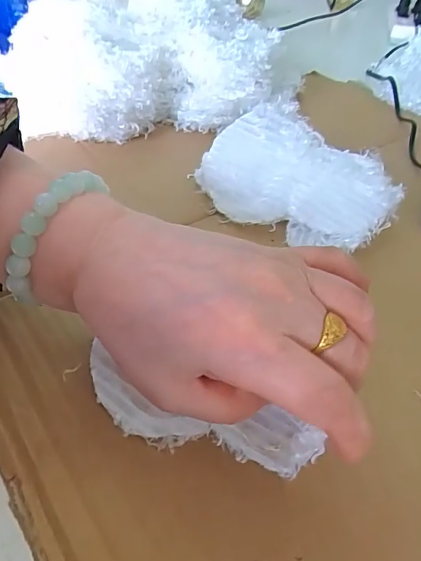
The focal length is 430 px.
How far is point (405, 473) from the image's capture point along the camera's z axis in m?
0.200

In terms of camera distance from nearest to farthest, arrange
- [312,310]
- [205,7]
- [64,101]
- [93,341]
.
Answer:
[312,310] < [93,341] < [64,101] < [205,7]

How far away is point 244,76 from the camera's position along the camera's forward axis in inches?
17.75

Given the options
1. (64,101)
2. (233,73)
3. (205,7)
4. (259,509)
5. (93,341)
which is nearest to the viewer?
(259,509)

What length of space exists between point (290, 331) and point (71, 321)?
0.144 metres

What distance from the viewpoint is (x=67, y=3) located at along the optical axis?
1.499ft

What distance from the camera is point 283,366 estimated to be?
0.146 meters

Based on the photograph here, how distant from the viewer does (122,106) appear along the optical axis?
0.401m

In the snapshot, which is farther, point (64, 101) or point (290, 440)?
point (64, 101)

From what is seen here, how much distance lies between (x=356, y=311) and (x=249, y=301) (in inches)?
1.81

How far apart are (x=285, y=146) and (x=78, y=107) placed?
0.635 ft

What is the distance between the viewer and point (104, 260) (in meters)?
0.176

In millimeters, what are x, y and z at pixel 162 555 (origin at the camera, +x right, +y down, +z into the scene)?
(-19, 108, 171)

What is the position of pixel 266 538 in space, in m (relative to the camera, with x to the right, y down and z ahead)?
(0.023, 0.105, 0.176)

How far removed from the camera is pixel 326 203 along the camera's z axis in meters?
0.312

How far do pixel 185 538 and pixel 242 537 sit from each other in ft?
0.075

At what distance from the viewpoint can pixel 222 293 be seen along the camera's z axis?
15.6 centimetres

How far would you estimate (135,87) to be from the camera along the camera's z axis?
1.341 ft

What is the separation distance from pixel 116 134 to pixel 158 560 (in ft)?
1.174

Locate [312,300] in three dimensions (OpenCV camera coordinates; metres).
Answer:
(0.039, 0.008, 0.165)

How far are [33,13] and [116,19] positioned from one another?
3.91 inches

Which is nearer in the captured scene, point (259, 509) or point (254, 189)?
point (259, 509)

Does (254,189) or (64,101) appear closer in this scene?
(254,189)
